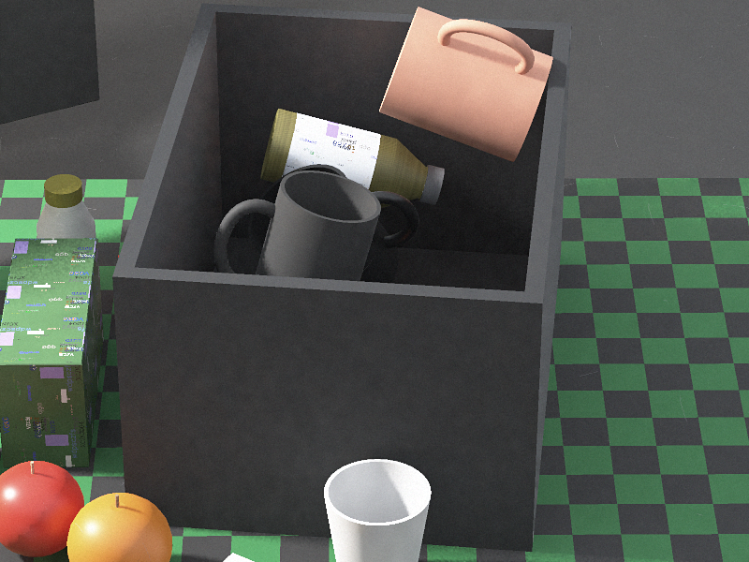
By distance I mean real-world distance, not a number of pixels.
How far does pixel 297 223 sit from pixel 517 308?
0.196m

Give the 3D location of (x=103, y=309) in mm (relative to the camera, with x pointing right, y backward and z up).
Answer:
(-222, -2347, -23)

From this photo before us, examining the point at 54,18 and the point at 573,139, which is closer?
the point at 54,18

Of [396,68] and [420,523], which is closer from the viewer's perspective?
[420,523]

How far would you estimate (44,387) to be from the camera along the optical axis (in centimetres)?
212.9

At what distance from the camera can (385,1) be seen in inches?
184.57

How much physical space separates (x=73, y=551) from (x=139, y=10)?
106.97 inches

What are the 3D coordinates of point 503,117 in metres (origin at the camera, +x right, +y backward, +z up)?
(0.099, -2.208, 0.126)

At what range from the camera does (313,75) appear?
7.660 feet

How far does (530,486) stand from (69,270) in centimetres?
41.5

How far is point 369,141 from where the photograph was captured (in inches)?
88.43

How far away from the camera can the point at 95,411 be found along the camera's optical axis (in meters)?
2.227

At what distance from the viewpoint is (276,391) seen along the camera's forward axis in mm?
2034

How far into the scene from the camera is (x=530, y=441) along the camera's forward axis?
203.5 centimetres

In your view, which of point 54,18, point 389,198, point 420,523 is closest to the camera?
point 420,523

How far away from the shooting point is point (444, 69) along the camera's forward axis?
220.3cm

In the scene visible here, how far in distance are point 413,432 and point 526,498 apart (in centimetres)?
9.8
